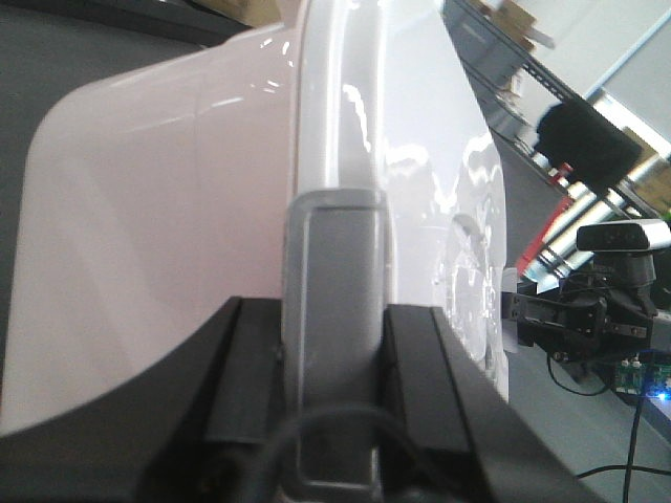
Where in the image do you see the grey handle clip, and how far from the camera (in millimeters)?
(336, 253), 100 millimeters

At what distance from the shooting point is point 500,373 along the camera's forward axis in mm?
284

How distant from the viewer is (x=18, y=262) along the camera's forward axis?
9.08 inches

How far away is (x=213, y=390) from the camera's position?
84mm

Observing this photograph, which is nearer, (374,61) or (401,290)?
(374,61)

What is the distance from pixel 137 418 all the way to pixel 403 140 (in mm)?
110

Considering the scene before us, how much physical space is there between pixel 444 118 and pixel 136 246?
11.7 centimetres

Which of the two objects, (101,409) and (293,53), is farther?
(293,53)

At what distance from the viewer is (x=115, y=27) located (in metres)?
0.878

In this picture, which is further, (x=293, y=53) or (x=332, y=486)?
(x=293, y=53)

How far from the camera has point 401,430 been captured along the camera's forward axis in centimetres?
7.8

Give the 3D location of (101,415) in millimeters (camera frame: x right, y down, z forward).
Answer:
(-29, 25, 70)

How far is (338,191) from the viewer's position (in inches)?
4.05

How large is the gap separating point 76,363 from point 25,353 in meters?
0.040

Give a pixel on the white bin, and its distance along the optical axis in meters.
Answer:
(157, 209), 0.171 meters

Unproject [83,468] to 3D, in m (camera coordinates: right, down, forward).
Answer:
(-0.025, 0.025, 0.056)

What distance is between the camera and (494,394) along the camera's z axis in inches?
3.28

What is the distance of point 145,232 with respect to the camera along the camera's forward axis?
0.571 ft
